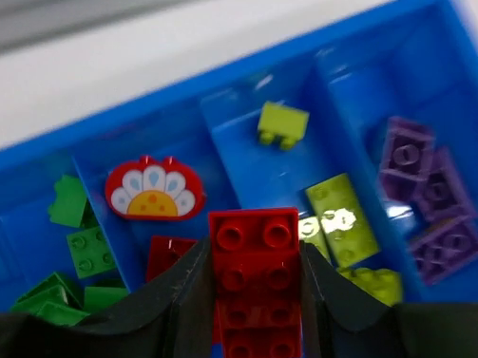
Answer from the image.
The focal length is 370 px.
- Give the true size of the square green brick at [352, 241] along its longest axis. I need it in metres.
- around 0.063 metres
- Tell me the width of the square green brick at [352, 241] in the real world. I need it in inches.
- around 1.3 inches
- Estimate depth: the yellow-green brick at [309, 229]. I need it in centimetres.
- around 26.8 centimetres
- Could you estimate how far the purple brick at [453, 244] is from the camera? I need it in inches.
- around 10.7 inches
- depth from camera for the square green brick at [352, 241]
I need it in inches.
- around 10.6 inches
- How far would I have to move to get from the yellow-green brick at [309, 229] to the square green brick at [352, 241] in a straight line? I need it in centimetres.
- around 3.3 centimetres
